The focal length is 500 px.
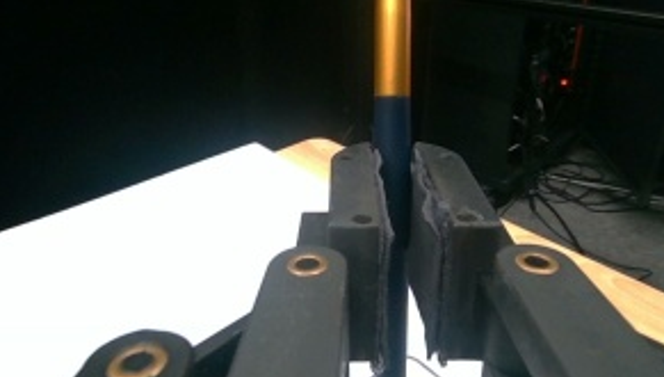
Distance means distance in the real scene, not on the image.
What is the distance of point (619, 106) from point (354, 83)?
901mm

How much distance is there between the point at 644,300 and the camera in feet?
1.296

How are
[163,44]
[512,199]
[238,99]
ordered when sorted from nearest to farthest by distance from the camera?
[163,44] → [238,99] → [512,199]

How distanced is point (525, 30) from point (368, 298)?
5.269ft

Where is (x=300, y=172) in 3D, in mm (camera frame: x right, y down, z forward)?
(-35, -19, 560)

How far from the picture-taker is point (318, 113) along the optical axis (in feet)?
4.700

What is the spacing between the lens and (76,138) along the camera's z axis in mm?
971

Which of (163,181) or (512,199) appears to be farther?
(512,199)

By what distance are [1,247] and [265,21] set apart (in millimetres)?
897

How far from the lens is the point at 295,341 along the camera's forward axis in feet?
0.179

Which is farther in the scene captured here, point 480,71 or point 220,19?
point 480,71

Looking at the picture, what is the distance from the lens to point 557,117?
1.864 meters

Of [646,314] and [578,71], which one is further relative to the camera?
[578,71]

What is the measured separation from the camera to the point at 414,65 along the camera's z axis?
1.590 metres

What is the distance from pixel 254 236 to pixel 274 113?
89.4 cm

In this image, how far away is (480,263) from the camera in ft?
0.241

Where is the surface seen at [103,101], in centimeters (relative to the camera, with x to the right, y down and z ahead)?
(-45.0, -17.2, 98.5)

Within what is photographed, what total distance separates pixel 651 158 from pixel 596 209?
0.882 feet

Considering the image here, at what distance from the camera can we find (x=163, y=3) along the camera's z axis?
3.315 ft

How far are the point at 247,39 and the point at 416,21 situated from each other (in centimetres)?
59.4

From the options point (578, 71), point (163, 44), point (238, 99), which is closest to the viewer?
point (163, 44)

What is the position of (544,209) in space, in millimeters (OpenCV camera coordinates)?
(716, 69, 1652)

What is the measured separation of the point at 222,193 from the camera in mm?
528
